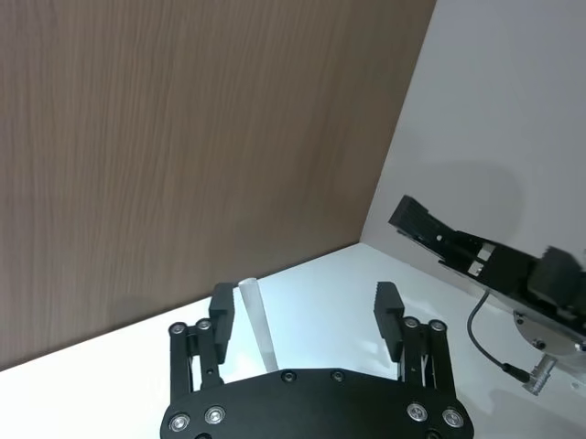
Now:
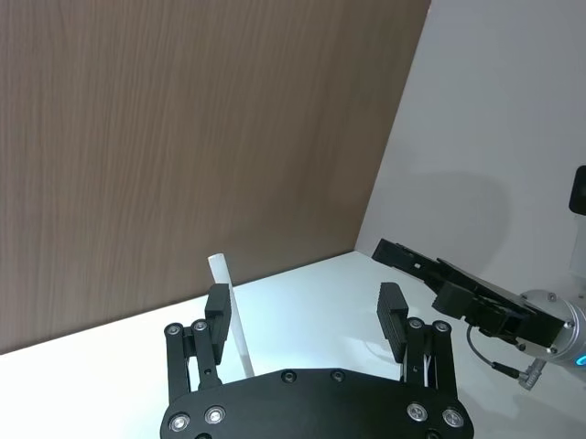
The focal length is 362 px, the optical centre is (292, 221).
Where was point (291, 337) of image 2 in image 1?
[303, 340]
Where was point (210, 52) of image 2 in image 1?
[217, 36]
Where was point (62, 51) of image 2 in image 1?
[53, 35]
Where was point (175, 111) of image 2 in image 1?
[180, 101]
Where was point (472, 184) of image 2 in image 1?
[483, 175]
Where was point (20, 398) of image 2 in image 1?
[18, 422]
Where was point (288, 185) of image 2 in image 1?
[296, 178]
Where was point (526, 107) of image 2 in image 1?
[543, 95]
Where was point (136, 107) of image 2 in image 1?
[138, 98]
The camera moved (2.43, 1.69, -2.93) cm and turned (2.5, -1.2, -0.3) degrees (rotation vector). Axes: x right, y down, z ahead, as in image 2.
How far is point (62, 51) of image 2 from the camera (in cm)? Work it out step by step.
Match in image 1: (53, 35)
Lens distortion: small
Without the rotation = (53, 35) rotated by (-2.5, 1.2, 0.3) degrees = (69, 56)
Parallax in x = 69 − 62 = 7 px, too small to triangulate
Depth ≈ 29.1 cm
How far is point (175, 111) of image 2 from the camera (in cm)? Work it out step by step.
Match in image 1: (180, 101)
Lens distortion: small
Without the rotation = (180, 101) rotated by (-2.5, 1.2, 0.3) degrees = (190, 118)
Parallax in x = 190 − 175 = 15 px
Pixels from centre = 190 − 292 = -102 px
Depth = (focal length × move right − pixels from centre × move ahead) / parallax = (362 × 2.43 − (-102) × (-2.93)) / 15 = (879.66 − 298.86) / 15 = 580.8 / 15 = 38.7 cm
